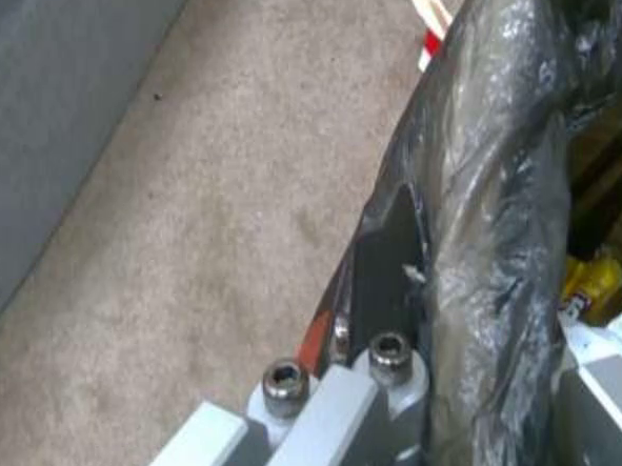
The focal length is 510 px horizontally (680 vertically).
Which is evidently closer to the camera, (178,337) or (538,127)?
(538,127)

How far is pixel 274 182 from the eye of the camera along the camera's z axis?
0.622 m

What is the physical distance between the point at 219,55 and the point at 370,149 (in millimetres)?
248

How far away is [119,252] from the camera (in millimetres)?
602

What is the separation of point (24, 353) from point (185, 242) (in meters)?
0.179

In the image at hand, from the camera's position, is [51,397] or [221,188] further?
[221,188]

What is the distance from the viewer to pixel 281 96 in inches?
26.79

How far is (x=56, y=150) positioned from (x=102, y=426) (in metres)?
0.229

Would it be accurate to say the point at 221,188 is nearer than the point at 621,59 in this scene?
No

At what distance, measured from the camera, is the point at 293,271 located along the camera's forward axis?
1.860 ft

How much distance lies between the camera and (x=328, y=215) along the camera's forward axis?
592 millimetres

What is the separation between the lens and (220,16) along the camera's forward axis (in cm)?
76.0

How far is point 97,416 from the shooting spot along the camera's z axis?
1.714 ft

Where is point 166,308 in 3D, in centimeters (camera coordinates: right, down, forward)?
(-15.1, 6.1, 56.5)

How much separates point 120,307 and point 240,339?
136 millimetres

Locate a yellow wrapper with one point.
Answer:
(590, 286)

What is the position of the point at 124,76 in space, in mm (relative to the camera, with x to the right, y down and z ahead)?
(-230, -147, 665)

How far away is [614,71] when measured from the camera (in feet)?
0.464
